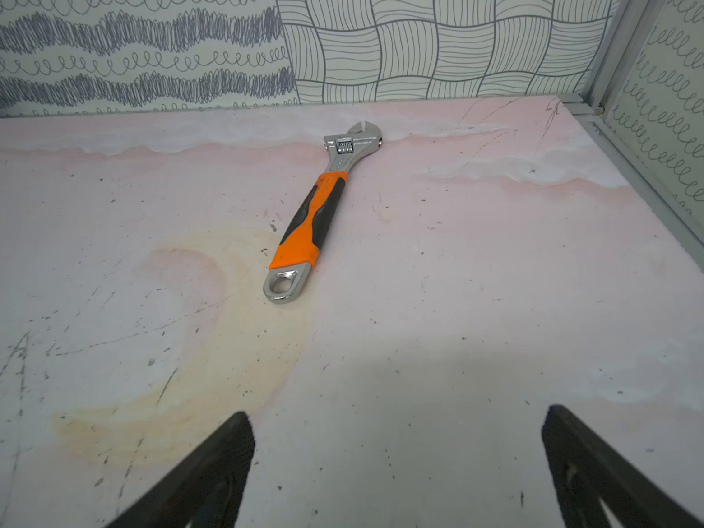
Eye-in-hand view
forward distance from the jaw tips along the gripper's axis to the orange-handled wrench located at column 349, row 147 ... 23.5 cm
